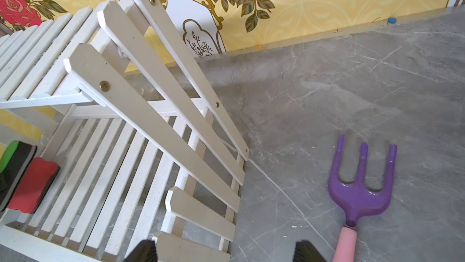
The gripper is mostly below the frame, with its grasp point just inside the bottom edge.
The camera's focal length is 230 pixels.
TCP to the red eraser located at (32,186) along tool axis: 189 millimetres
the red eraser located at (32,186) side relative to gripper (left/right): left
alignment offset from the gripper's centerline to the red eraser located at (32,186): left by 267 millimetres, down by 135 millimetres
